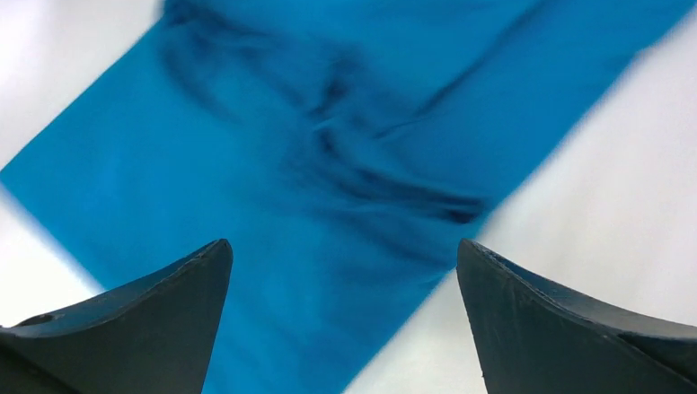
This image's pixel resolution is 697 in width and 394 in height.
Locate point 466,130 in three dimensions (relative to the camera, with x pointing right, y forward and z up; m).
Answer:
(0.070, 0.232, 0.040)

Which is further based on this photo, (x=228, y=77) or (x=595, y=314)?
(x=228, y=77)

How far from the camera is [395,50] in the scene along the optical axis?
240 mm

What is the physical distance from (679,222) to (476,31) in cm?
15.9

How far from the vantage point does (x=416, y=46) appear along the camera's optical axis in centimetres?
23.9

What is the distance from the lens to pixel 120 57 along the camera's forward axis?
25.7 cm

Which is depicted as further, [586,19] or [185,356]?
[586,19]

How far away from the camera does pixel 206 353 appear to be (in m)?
0.122

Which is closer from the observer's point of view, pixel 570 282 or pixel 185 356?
pixel 185 356

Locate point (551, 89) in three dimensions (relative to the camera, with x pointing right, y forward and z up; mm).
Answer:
(121, 231, 64)

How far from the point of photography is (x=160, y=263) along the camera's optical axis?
0.777ft

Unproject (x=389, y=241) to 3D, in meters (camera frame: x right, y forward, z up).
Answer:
(0.024, 0.227, -0.026)

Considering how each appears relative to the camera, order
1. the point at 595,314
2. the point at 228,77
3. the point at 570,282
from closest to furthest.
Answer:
the point at 595,314
the point at 570,282
the point at 228,77

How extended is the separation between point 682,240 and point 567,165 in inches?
2.91

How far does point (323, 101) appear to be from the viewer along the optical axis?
24.2cm

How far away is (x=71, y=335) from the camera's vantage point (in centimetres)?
6.3

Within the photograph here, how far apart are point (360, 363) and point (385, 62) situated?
0.180m

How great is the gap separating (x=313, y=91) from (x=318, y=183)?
5.9cm

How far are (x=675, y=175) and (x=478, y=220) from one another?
0.115 m

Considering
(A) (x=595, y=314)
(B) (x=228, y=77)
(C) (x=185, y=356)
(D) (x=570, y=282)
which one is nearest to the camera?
(A) (x=595, y=314)

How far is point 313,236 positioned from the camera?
231 mm

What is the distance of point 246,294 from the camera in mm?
230

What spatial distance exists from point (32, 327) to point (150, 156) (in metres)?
0.199
